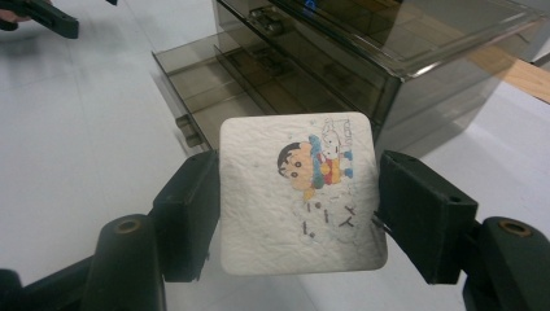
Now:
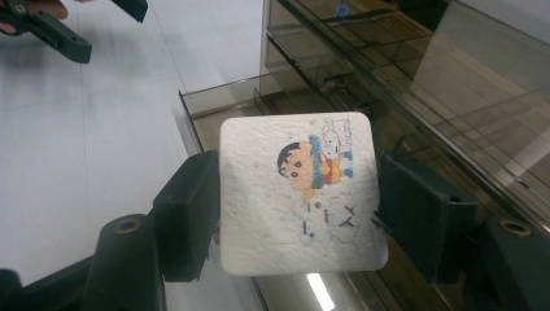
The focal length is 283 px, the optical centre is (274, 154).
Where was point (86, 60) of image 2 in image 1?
[75, 35]
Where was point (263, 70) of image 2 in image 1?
[219, 29]
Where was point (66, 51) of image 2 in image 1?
[59, 28]
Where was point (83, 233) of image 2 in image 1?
[91, 157]
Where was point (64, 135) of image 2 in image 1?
[65, 98]
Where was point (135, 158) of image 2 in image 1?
[124, 107]
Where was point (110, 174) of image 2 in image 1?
[106, 119]
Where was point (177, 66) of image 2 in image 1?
[151, 41]
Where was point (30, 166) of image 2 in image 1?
[43, 121]
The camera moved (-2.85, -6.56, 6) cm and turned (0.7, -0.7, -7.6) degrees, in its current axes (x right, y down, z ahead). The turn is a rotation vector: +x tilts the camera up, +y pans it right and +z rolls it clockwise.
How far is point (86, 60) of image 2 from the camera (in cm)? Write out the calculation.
Same point in image 1: (75, 35)
Lens distortion: small
Without the rotation = (75, 35) rotated by (-0.7, 0.7, 7.6) degrees = (98, 15)
Parallax in y = 15 - 60 = -45 px
Pixels from centre = 15 - 154 = -139 px
Depth = (focal length * move down - pixels from centre * move ahead) / parallax = (283 * (-6.56) - (-139) * 6) / (-45) = (-1856.48 - (-834)) / (-45) = -1022.48 / (-45) = 22.7 cm
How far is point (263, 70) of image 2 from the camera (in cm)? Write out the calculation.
Same point in image 1: (219, 29)
Lens distortion: small
Without the rotation = (219, 29) rotated by (-0.7, 0.7, 7.6) degrees = (240, 27)
Parallax in y = 27 - 70 = -43 px
Pixels from centre = 27 - 154 = -127 px
Depth = (focal length * move down - pixels from centre * move ahead) / parallax = (283 * (-6.56) - (-127) * 6) / (-43) = (-1856.48 - (-762)) / (-43) = -1094.48 / (-43) = 25.5 cm
